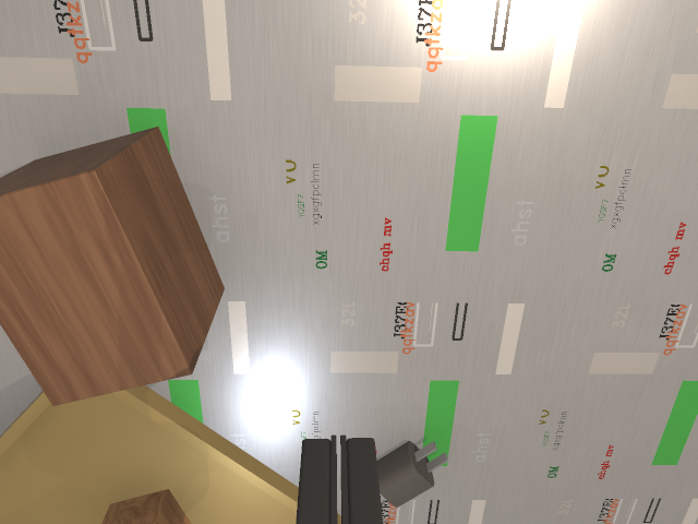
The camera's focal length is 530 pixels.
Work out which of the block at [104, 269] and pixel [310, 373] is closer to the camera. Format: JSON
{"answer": "block at [104, 269]"}
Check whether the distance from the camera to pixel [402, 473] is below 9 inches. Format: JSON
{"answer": false}
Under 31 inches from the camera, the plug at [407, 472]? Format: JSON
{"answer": true}
